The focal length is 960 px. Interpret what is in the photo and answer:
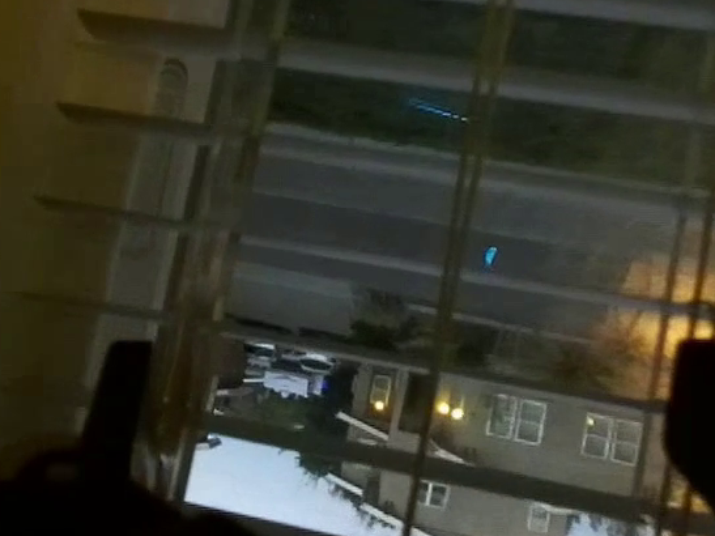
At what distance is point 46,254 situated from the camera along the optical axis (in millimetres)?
194

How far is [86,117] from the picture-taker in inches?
7.60

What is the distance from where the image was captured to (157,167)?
21.0 centimetres

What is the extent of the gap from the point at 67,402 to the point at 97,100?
0.066 metres

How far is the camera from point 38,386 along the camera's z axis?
0.196 m

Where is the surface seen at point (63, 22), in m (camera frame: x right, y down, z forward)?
(-0.061, -0.051, 0.192)

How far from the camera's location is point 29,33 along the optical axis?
0.185 metres

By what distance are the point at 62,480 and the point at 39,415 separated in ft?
0.312

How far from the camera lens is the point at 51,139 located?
193 millimetres

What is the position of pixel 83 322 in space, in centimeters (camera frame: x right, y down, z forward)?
(-6.0, 1.2, 20.3)

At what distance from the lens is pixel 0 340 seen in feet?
0.617

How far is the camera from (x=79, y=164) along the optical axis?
0.198m
